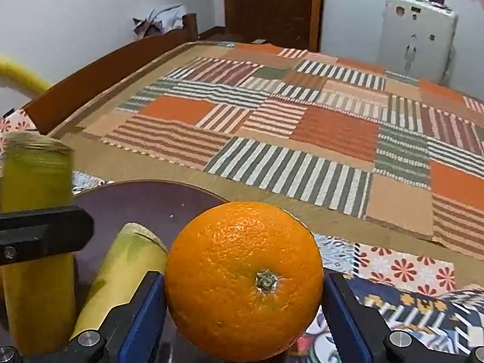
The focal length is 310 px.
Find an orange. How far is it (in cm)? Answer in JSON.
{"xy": [243, 269], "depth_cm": 9.8}
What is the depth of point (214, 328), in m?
0.097
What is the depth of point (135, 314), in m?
0.086
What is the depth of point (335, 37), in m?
1.666
